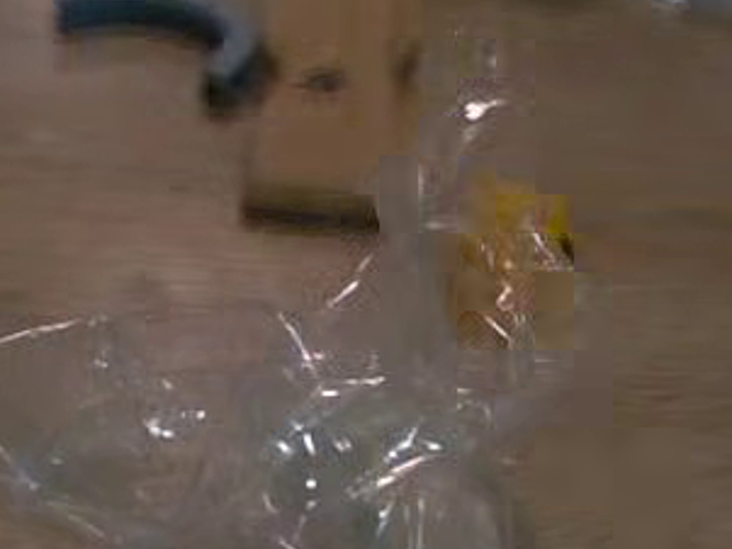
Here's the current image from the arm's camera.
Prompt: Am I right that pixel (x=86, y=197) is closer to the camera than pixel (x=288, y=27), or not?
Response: Yep

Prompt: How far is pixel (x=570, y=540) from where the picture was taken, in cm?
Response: 17.0 cm

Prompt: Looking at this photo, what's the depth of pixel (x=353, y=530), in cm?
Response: 9.0 cm

